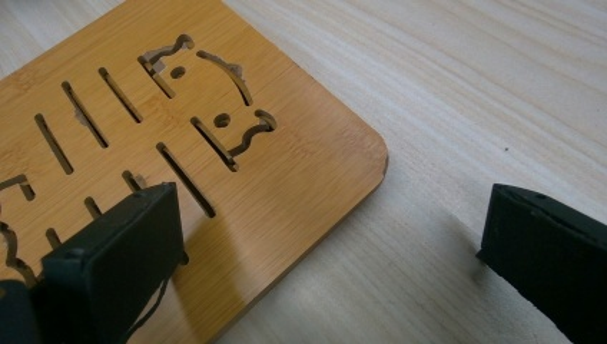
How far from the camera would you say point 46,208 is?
0.353 feet

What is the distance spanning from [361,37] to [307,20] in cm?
2.7

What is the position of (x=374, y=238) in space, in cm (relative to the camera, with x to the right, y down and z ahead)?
(2.4, 2.2, 10.2)

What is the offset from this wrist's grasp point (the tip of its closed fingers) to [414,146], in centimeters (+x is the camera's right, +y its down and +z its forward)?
(3.2, -1.8, 0.0)

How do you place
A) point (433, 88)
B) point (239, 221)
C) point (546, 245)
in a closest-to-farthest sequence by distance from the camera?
point (546, 245), point (239, 221), point (433, 88)

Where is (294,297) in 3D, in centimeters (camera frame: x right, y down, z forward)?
(-0.3, 3.9, 9.8)

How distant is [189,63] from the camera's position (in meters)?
0.125

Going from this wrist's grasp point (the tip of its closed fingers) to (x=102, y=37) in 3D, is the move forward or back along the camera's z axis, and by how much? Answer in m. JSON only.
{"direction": "forward", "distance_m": 0.023}

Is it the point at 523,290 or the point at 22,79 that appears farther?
the point at 22,79

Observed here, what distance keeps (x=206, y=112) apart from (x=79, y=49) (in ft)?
0.232

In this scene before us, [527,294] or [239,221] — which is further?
[239,221]

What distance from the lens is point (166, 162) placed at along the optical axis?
0.109 metres

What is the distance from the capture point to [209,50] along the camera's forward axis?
0.414ft

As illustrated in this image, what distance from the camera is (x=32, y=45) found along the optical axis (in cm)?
15.2

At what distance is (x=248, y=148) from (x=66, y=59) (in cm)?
9.4

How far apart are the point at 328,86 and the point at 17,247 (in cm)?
12.4

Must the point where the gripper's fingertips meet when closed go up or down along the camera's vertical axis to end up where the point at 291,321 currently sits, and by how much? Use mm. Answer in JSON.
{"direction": "down", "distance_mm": 38}

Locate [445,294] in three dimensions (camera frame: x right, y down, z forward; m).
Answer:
(0.044, 0.037, 0.094)

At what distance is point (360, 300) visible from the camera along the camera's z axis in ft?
0.315

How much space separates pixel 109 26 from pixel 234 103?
75mm

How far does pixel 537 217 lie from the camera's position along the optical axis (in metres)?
0.068

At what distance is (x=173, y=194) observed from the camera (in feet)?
0.255

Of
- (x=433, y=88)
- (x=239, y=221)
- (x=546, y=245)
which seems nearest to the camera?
(x=546, y=245)

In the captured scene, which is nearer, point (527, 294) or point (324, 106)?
point (527, 294)

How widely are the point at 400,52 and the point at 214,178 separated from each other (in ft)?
0.298

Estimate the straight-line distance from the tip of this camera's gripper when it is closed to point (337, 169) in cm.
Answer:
1.5

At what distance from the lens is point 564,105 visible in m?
0.113
